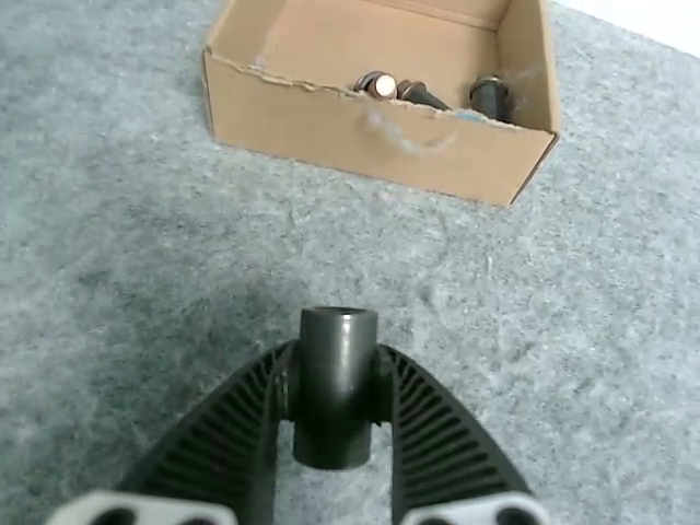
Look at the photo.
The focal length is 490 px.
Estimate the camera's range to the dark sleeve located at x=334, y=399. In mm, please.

around 116 mm

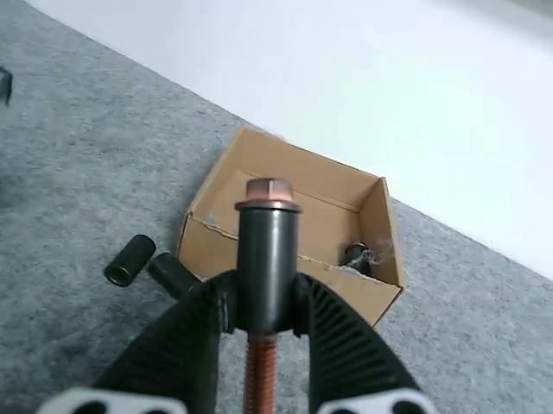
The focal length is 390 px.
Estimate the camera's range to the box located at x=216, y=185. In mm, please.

around 309 mm

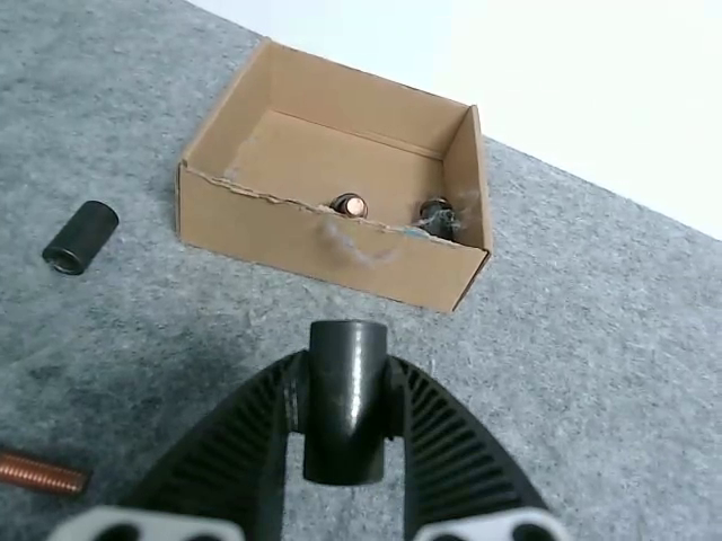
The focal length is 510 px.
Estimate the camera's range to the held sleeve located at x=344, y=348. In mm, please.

around 122 mm

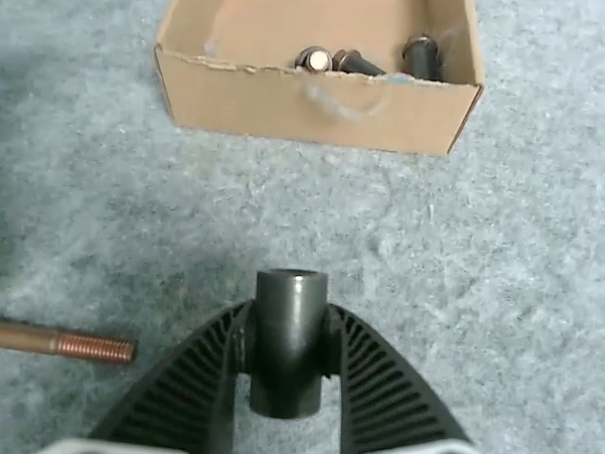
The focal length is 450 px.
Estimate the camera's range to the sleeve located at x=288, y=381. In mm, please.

around 116 mm

